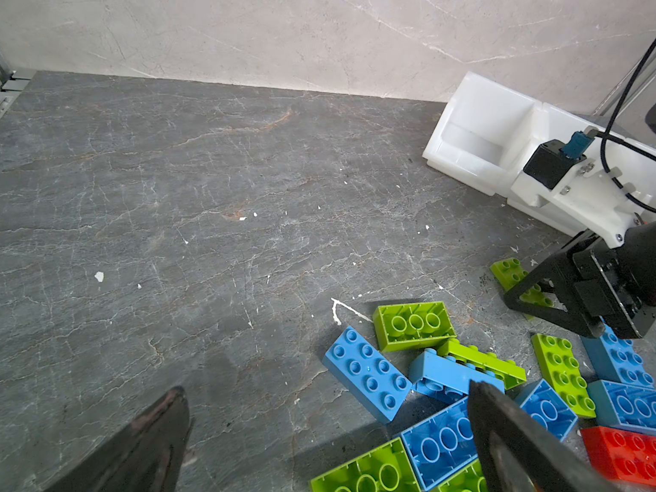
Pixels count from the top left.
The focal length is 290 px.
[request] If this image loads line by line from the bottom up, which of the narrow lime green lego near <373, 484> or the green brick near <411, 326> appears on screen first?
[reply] the narrow lime green lego
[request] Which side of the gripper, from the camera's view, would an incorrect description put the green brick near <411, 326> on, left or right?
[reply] left
